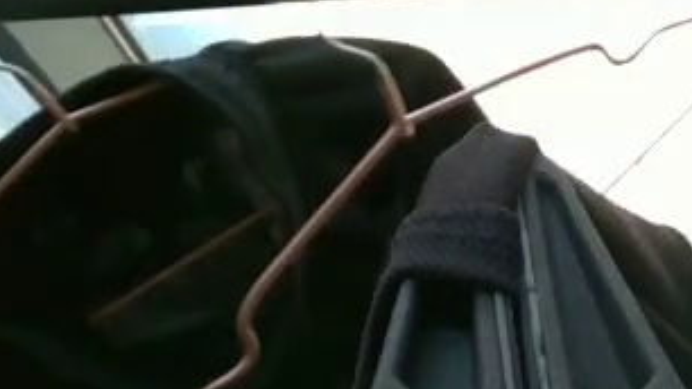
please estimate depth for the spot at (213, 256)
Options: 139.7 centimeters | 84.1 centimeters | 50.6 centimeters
50.6 centimeters
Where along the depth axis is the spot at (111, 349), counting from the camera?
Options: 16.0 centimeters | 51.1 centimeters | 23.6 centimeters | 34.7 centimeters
51.1 centimeters
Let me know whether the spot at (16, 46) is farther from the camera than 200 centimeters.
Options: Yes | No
No
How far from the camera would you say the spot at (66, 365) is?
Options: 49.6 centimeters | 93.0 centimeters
49.6 centimeters
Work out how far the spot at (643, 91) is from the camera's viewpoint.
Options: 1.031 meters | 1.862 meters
1.031 meters
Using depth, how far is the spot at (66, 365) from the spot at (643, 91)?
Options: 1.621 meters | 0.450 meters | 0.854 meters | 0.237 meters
0.854 meters
